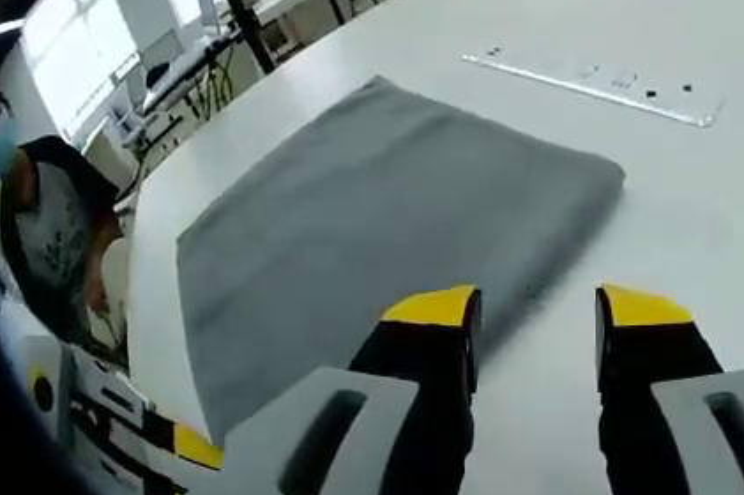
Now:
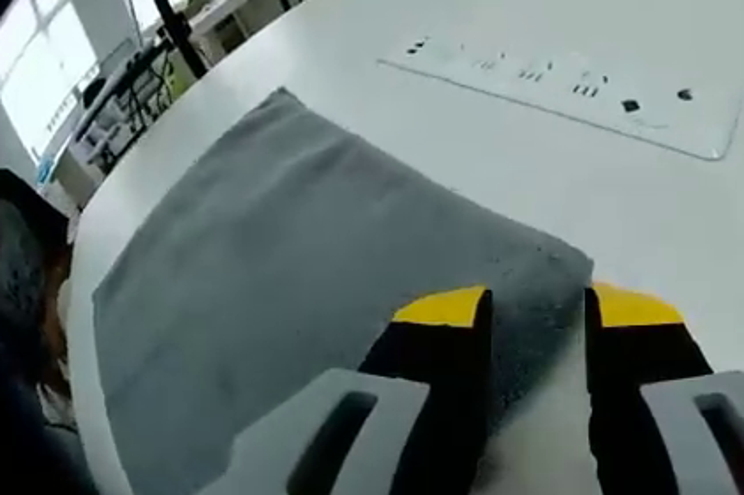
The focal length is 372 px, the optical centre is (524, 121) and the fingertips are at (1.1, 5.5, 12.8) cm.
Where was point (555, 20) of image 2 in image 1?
[600, 35]
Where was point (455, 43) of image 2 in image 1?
[524, 48]
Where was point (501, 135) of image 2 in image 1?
[564, 108]
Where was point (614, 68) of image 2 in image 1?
[644, 66]
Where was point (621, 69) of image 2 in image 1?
[649, 67]
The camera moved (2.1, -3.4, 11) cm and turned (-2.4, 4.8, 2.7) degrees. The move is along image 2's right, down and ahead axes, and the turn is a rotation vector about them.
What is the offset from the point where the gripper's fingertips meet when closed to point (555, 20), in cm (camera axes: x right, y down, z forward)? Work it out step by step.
Match in image 1: (600, 35)
Lens distortion: small
With the camera's turn undone = (600, 35) rotated by (2.4, -4.8, -2.7) degrees = (564, 17)
Disparity in x = 564 − 555 = 9 px, too small to triangulate
Estimated depth ≈ 31.0 cm
Right of the camera ≈ 2.7 cm
Down from the camera ≈ -8.7 cm
Offset = (right, down, depth) − fingertips = (2.7, -8.7, 31.0) − (1.1, 5.5, 12.8) = (1.6, -14.2, 18.2) cm
Is that point where the fingertips would close? no
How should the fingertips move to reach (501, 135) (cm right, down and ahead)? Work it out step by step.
Match in image 1: (564, 108)
Lens distortion: small
With the camera's turn undone = (564, 108) rotated by (2.4, -4.8, -2.7) degrees = (532, 91)
Disparity in y = 91 − 135 = -44 px
Pixels from centre = 91 − 121 = -30 px
Depth = (focal length × move down − pixels from centre × move ahead) ÷ disparity = (372 × (-3.4) − (-30) × 11) ÷ (-44) = (-1264.8 − (-330)) ÷ (-44) = -934.8 ÷ (-44) = 21.2 cm
Right of the camera = (x − centre x) × depth ÷ focal length = (501 − 524) × 21.2 ÷ 372 = -1.3 cm
Down from the camera = (y − centre y) × depth ÷ focal length = (135 − 121) × 21.2 ÷ 372 = 0.8 cm
Offset = (right, down, depth) − fingertips = (-1.3, 0.8, 21.2) − (1.1, 5.5, 12.8) = (-2.4, -4.7, 8.4) cm
Is that point where the fingertips would close? no
